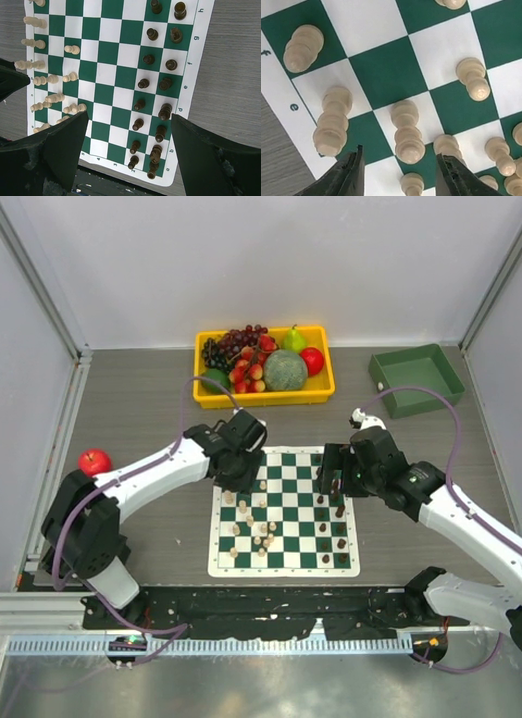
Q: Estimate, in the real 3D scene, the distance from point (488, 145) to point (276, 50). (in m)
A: They're about 0.15m apart.
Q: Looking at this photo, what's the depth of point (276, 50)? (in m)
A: 0.20m, roughly.
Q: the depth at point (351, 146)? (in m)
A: Maybe 0.23m.
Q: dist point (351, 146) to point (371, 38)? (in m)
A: About 0.07m.
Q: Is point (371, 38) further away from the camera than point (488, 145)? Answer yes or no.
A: no
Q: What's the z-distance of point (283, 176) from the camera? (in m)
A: The depth is 0.24m.
